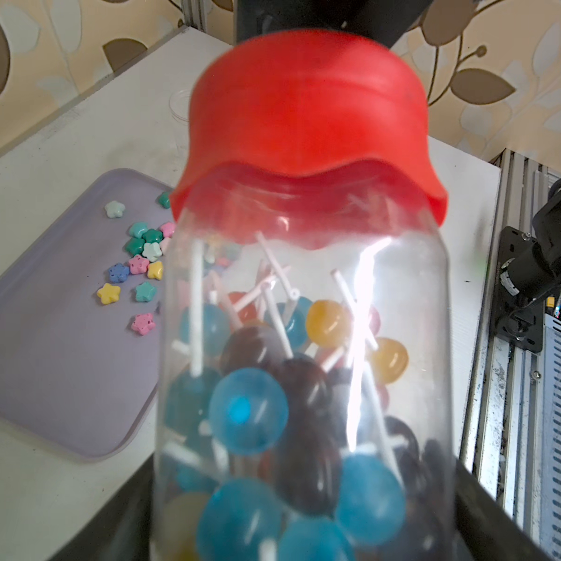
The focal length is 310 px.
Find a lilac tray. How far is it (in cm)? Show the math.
Pixel: (41, 355)
Edges: (17, 425), (138, 173)
Size in pixels = √((138 − 17)² + (425 − 173)²) = 280 px
True size ≈ 31.8 cm
Distance from the camera = focal length × true size / size in pixels = 310 × 31.8 / 280 = 35.2 cm
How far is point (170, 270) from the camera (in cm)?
7.2
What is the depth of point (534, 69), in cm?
53.3
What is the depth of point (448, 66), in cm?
58.0
